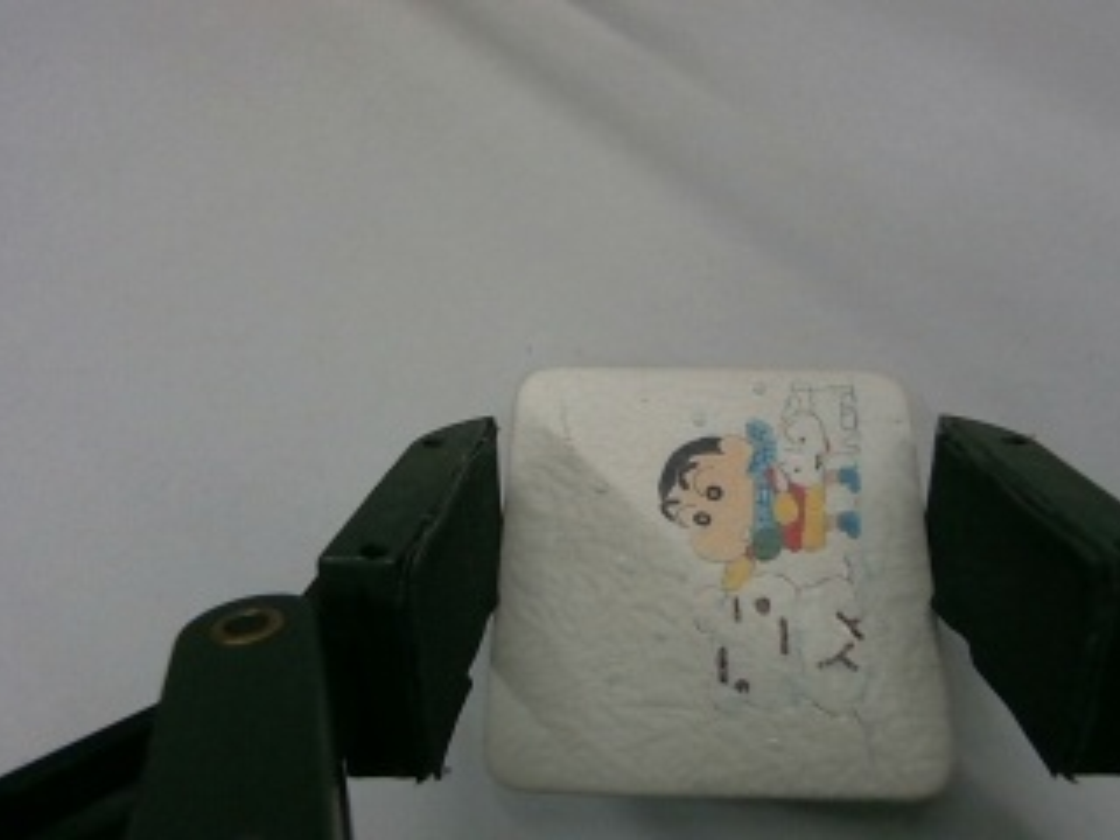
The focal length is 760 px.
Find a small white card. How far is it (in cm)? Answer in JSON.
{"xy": [715, 663], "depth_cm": 8.2}
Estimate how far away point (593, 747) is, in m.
0.08
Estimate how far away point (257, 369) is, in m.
0.14
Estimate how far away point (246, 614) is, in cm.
6.5
